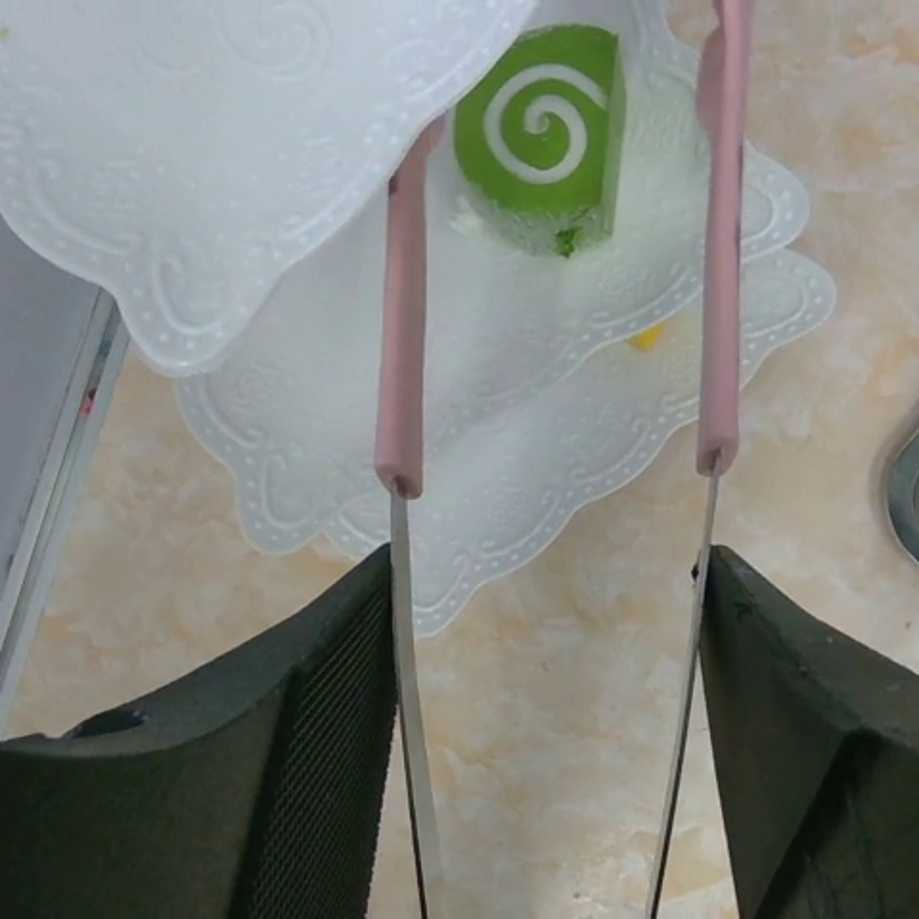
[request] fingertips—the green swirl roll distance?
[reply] Approximately 5.6 inches
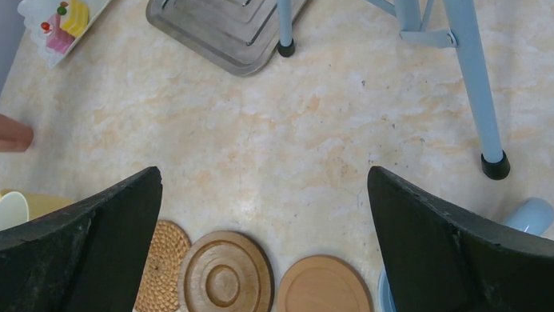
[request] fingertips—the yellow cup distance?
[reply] Approximately 15.7 inches
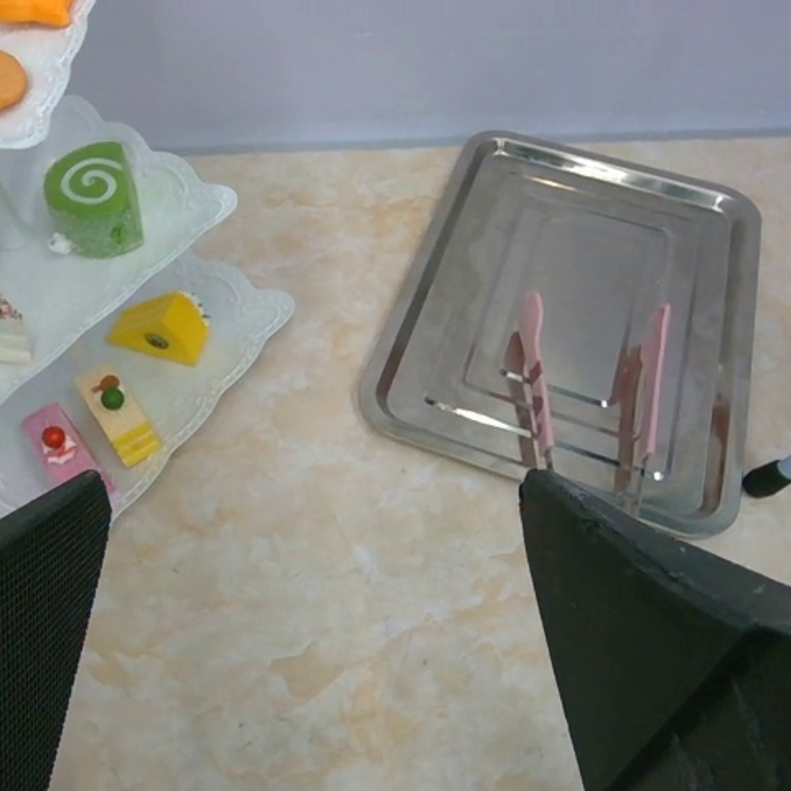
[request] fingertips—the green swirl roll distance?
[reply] Approximately 11.6 inches
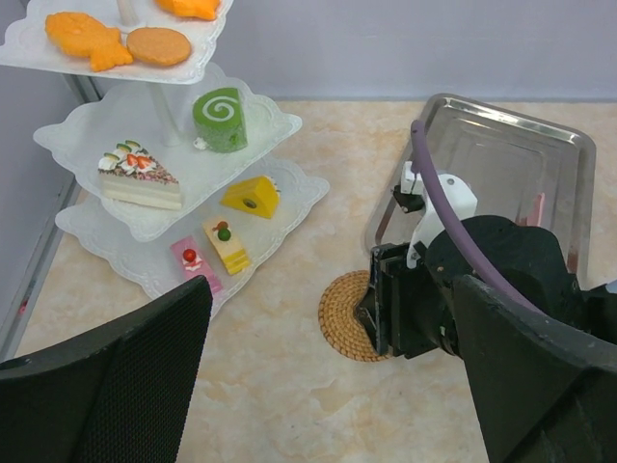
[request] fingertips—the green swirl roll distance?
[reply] Approximately 12.2 inches
